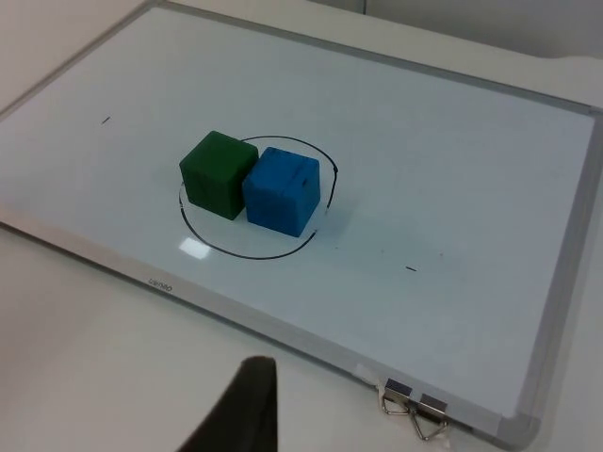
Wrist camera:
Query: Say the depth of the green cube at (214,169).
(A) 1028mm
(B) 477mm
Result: (B)
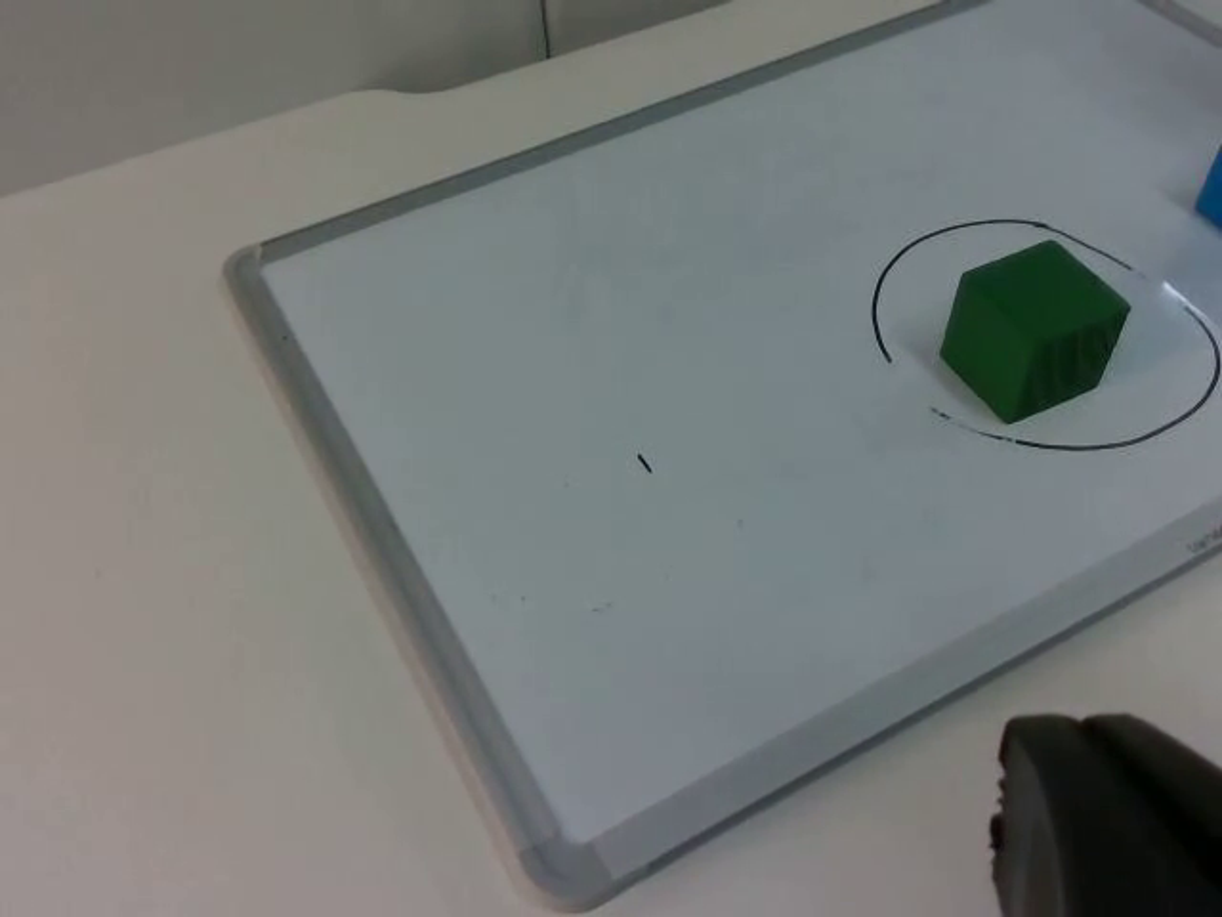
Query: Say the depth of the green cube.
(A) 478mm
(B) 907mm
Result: (A)
